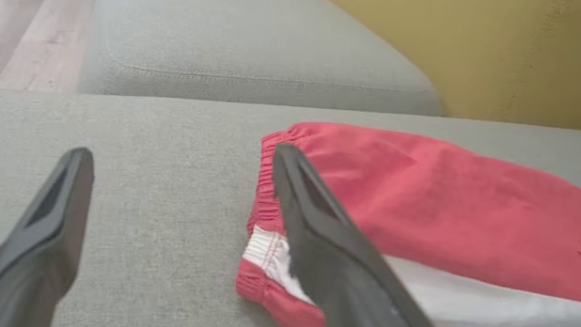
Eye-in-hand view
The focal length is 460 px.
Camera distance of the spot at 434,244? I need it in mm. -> 274
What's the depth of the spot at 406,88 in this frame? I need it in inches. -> 30
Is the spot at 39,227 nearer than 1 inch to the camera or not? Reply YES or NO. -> NO
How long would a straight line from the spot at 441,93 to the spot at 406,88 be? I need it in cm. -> 11
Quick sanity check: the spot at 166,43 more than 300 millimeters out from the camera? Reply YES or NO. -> YES
